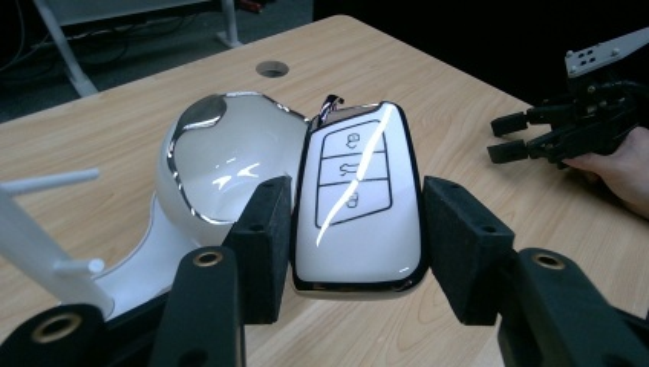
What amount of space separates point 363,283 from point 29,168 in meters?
0.396

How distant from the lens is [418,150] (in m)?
0.411

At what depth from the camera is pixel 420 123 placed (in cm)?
44.9

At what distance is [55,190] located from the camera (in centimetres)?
32.1

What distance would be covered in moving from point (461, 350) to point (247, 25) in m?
2.217

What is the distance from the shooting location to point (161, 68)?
5.396 feet

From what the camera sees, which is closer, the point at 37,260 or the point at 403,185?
the point at 403,185

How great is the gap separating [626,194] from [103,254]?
1.714ft

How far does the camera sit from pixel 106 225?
301 millimetres

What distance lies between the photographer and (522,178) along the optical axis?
396 millimetres

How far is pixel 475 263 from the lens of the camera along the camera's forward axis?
7.1cm

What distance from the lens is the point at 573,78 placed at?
33.1 centimetres

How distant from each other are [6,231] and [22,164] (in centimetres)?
24.3

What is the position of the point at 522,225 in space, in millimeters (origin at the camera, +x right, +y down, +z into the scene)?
(208, 44, 348)

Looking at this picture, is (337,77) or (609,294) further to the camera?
(337,77)

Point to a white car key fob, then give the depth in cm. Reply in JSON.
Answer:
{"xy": [355, 207], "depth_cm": 10.6}

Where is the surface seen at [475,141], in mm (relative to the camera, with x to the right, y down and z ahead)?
(197, -56, 434)

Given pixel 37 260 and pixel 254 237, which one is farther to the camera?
pixel 37 260

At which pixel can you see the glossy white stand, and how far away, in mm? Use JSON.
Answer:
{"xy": [218, 158], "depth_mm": 291}
